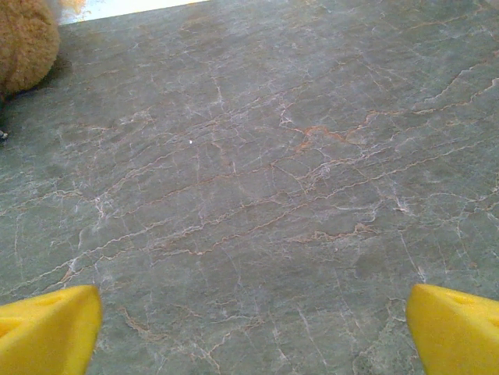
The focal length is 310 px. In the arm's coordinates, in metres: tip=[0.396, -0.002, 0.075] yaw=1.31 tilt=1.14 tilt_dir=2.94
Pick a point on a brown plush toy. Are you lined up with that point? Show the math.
Brown plush toy: pixel (28, 25)
Where the gripper would land if lowered straight down: (270, 343)
Offset right in the picture ~ -0.194 m
Offset up in the picture ~ 0.239 m
Picture right, in the arm's axes = (cos(yaw), sin(yaw)) = (cos(1.31), sin(1.31)) = (0.258, 0.966)
Picture up, in the arm's axes = (-sin(yaw), cos(yaw)) = (-0.966, 0.258)
Move = offset right * picture right + offset up * picture up = -0.194 * (0.258, 0.966) + 0.239 * (-0.966, 0.258) = (-0.281, -0.126) m
Target = tip + move = (0.396, -0.002) + (-0.281, -0.126) = (0.115, -0.128) m
Distance to move = sqrt((-0.281)**2 + (-0.126)**2) = 0.308 m
Lined up (within 0.02 m)? 0.308 >= 0.02, so no
